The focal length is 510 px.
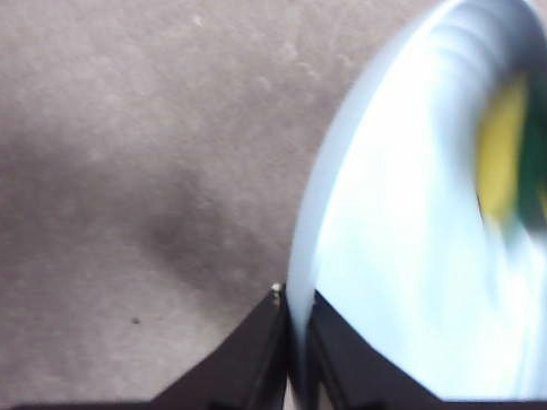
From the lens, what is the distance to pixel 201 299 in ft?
1.03

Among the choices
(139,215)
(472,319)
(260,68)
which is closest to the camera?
(472,319)

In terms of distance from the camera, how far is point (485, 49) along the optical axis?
16.7 centimetres

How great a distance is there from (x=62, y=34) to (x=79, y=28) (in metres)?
0.01

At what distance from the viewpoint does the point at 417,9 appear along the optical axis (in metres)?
0.46

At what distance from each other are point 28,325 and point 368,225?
0.727 ft

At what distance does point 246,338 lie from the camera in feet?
0.33

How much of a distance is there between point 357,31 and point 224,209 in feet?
0.66

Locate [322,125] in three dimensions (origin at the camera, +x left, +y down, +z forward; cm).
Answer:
(-3.7, -6.0, 38.5)

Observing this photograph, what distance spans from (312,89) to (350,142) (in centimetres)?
27.9

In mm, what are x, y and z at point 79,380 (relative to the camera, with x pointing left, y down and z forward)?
(105, 95, 286)

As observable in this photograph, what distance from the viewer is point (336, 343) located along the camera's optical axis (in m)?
0.10

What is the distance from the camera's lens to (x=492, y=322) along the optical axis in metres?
0.18

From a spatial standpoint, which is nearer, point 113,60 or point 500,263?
point 500,263

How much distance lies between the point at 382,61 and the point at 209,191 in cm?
21.1

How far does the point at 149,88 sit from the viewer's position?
360 mm

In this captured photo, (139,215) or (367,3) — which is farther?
(367,3)

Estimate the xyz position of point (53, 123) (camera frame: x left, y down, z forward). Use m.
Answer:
(0.140, -0.052, 0.334)

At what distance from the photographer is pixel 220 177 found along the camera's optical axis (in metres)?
0.35

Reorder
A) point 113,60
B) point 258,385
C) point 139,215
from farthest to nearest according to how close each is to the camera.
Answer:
point 113,60 > point 139,215 > point 258,385

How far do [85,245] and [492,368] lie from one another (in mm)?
231

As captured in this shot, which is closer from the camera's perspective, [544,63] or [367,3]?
[544,63]

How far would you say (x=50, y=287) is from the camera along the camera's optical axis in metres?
0.30
